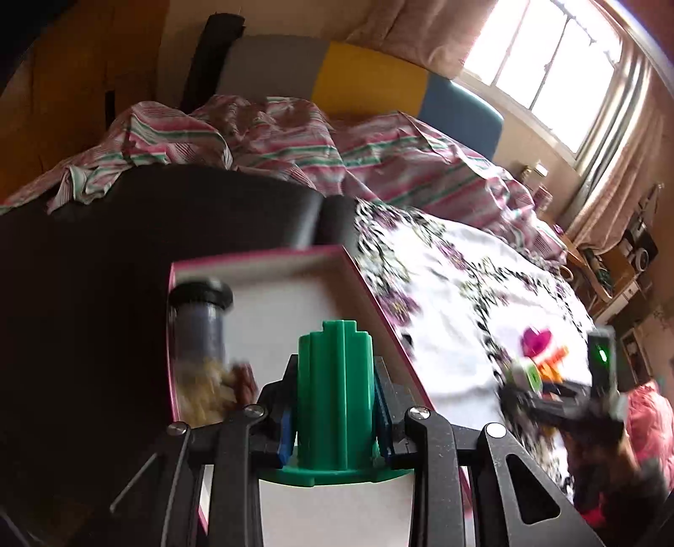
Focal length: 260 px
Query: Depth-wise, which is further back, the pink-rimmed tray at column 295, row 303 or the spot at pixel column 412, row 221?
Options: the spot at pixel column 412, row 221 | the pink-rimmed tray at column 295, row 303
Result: the spot at pixel column 412, row 221
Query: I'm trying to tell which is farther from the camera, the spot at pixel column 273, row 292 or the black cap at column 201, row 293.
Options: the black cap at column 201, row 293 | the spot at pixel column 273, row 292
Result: the spot at pixel column 273, row 292
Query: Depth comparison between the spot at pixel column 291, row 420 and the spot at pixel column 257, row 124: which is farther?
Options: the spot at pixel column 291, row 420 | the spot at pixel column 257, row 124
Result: the spot at pixel column 257, row 124
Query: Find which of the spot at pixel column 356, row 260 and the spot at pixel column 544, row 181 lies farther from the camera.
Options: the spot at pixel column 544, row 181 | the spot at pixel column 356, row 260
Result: the spot at pixel column 544, row 181
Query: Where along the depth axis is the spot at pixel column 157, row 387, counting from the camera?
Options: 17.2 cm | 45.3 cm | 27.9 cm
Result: 17.2 cm
